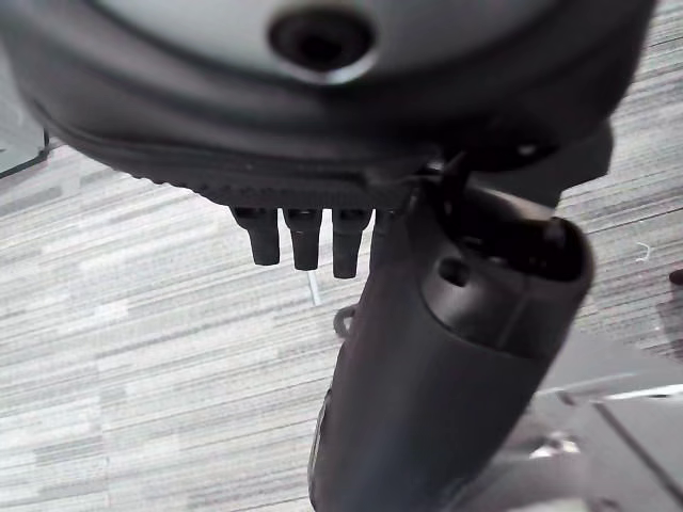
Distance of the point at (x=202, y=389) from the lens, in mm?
644 mm
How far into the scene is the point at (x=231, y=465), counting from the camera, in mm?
608 mm
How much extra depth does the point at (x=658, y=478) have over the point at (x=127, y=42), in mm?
102 mm
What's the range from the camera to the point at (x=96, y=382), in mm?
685 mm
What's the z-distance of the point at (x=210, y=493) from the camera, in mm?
605 mm
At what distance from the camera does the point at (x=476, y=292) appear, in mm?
56 mm
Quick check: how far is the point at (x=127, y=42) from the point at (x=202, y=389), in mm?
708 mm
